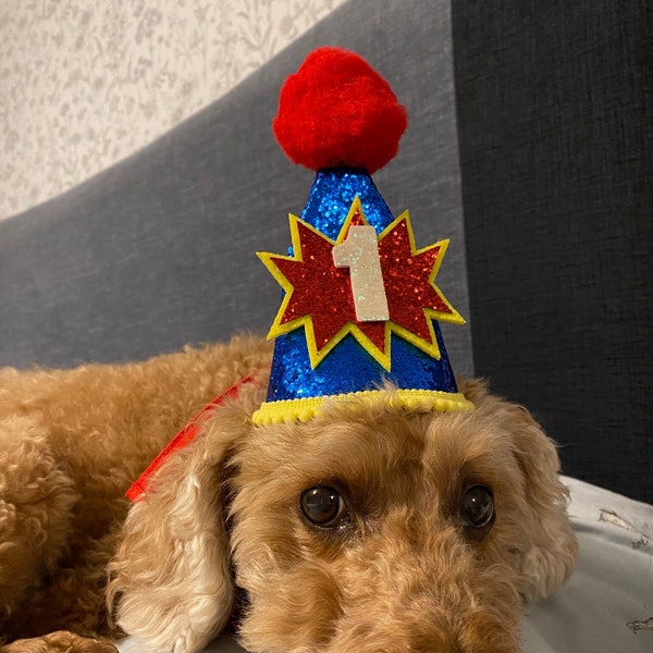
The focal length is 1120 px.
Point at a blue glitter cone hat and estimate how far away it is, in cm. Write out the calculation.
Location: (352, 257)
Edges: (332, 48), (365, 394)
Apparent span = sqrt((365 - 332)**2 + (394 - 48)**2) = 348 px
Physical span ~ 15.4 cm
Depth = focal length * physical span / apparent span = 1120 * 15.4 / 348 = 49.6 cm
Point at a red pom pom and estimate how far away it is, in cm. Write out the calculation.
Location: (339, 113)
Edges: (281, 89), (398, 139)
Apparent span = sqrt((398 - 281)**2 + (139 - 89)**2) = 127 px
Physical span ~ 5.9 cm
Depth = focal length * physical span / apparent span = 1120 * 5.9 / 127 = 52.0 cm
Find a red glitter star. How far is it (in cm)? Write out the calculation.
Location: (335, 294)
Edges: (272, 274), (461, 318)
Apparent span = sqrt((461 - 272)**2 + (318 - 274)**2) = 194 px
Physical span ~ 8.5 cm
Depth = focal length * physical span / apparent span = 1120 * 8.5 / 194 = 49.1 cm
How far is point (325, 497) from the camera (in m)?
0.475
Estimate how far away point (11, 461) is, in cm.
57.1
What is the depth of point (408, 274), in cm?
50.5
